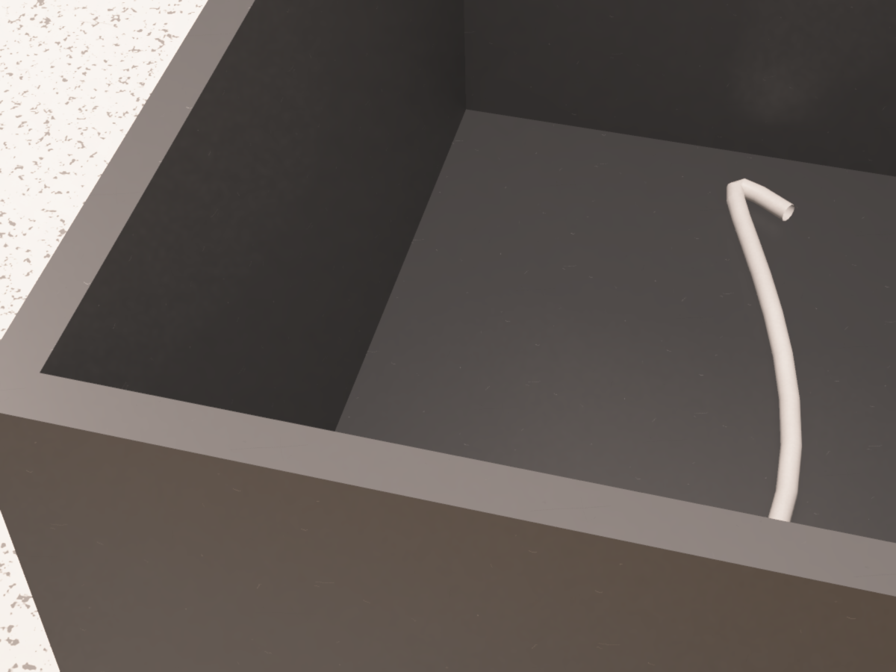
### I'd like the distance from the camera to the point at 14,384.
about 28.7 centimetres

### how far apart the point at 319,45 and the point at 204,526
about 16.0 centimetres

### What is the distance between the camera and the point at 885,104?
about 54.3 centimetres

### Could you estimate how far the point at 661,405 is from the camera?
about 49.7 centimetres

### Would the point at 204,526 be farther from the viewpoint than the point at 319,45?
no

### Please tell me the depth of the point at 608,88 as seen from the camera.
about 56.9 centimetres

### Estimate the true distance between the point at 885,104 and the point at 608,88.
about 9.2 centimetres

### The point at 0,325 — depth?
about 53.0 centimetres

